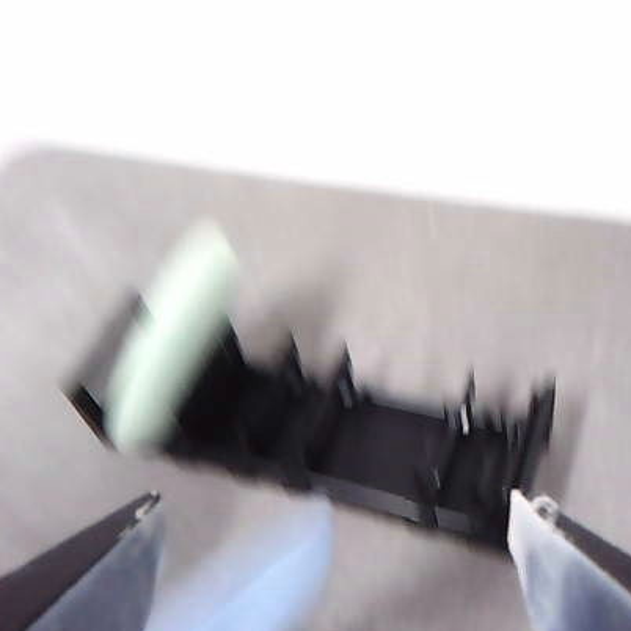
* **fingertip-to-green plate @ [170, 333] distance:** 440 mm.
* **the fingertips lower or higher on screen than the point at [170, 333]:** Lower.
